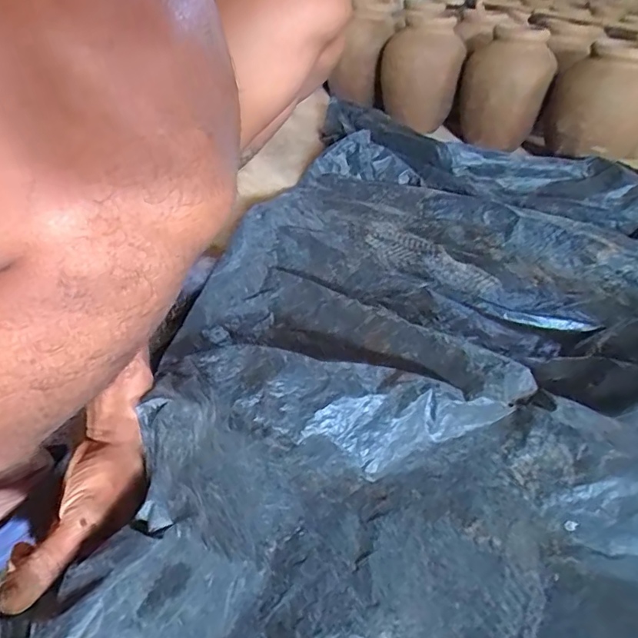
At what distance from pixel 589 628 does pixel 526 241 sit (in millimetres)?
661

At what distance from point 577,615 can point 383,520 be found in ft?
0.606

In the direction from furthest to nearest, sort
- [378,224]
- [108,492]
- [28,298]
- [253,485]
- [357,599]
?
[378,224] > [253,485] > [357,599] > [108,492] > [28,298]

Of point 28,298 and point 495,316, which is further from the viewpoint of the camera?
point 495,316

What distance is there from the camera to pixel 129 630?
286 mm

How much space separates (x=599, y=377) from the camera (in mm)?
661

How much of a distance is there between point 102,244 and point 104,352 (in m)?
0.057

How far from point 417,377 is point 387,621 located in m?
0.249

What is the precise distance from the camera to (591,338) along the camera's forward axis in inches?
29.13

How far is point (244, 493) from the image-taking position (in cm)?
47.2

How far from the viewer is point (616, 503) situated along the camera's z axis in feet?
1.634

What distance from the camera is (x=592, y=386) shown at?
0.669 metres

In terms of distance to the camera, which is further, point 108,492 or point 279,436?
point 279,436

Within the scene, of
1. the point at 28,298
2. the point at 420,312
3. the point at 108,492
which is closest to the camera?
the point at 28,298

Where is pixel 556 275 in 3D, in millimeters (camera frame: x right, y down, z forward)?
(419, -77, 881)

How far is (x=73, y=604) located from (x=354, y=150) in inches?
39.15

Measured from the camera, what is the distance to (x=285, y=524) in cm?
47.3

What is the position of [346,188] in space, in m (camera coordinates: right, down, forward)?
(0.057, -0.272, 1.043)

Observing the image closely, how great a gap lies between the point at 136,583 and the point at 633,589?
448 millimetres

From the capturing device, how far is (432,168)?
1.105 m

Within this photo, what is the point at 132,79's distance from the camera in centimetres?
14.7

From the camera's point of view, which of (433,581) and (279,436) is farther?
(279,436)

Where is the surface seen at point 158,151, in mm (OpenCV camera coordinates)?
(-50, -52, 156)
